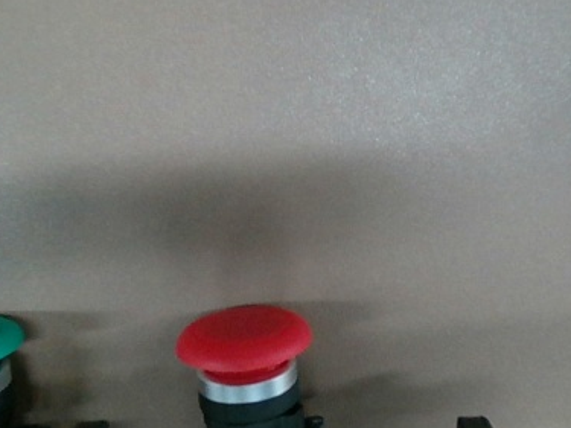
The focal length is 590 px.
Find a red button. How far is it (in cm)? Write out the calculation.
Position in the image: (247, 343)
Endpoints: (177, 355), (311, 335)
Size in the image = √((311 − 177)² + (355 − 335)²) = 135 px
Real size ≈ 3.9 cm
Depth = focal length × real size / size in the image = 590 × 3.9 / 135 = 17.0 cm
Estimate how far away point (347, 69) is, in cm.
18.0
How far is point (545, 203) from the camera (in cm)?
18.5
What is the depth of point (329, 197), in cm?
18.5
